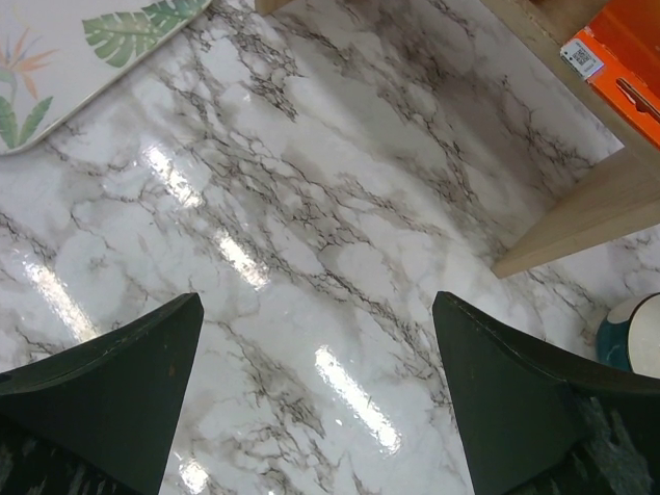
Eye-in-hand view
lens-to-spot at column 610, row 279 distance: 43.3 cm.
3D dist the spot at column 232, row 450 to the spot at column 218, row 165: 26.2 cm.
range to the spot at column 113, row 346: 9.6 cm.
